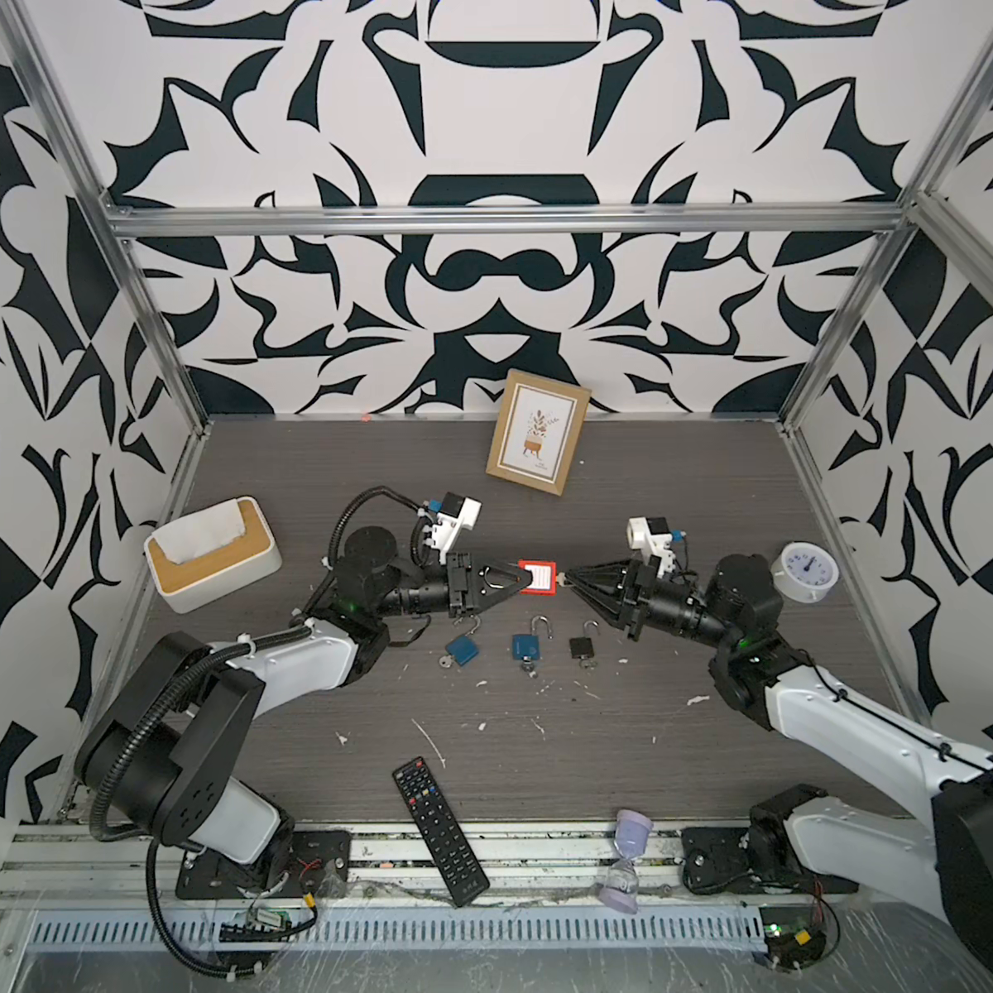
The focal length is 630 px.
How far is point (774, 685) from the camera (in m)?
0.608
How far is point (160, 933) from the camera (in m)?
0.696
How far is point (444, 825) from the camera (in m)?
0.772
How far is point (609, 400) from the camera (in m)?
1.265
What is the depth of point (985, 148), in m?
0.826
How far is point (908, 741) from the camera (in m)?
0.498
